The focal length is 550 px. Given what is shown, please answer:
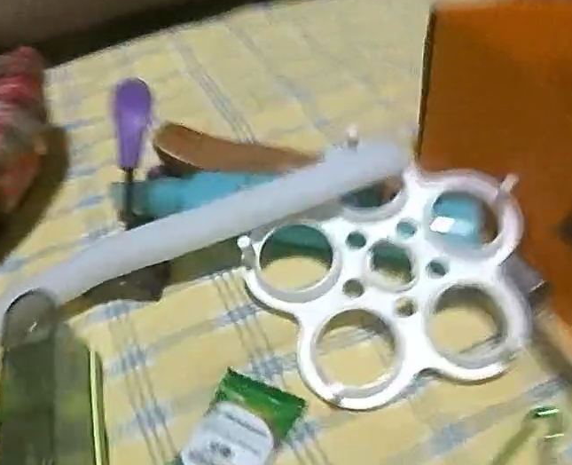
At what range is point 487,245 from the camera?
8.52 inches

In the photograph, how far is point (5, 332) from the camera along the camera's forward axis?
171 millimetres

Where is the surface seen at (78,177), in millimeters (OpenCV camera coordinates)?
(-120, -37, 306)

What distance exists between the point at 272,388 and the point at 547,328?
0.118 meters

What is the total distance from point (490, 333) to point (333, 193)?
0.279 feet

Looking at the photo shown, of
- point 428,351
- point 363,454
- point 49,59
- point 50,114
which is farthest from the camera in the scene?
point 49,59

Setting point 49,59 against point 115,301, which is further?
point 49,59

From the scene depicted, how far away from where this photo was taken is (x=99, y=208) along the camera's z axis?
11.12 inches

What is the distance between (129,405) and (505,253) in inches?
6.34

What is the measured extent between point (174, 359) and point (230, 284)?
42 mm

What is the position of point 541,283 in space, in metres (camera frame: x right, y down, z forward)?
(0.104, 0.016, 0.206)

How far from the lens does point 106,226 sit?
0.271 meters

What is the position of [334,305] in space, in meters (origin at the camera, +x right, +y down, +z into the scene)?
(0.019, 0.028, 0.211)

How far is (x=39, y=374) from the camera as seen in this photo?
158 millimetres

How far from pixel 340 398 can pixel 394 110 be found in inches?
8.01

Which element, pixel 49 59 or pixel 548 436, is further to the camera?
pixel 49 59

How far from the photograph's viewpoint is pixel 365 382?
0.644 ft

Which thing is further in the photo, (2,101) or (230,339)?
(2,101)

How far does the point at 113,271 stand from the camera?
22.1 cm

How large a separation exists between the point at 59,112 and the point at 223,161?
0.540 ft

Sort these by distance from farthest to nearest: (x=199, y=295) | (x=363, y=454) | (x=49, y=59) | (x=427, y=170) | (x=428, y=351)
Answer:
1. (x=49, y=59)
2. (x=427, y=170)
3. (x=199, y=295)
4. (x=428, y=351)
5. (x=363, y=454)

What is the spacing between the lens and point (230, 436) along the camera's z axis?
0.179m

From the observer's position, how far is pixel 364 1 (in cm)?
47.7
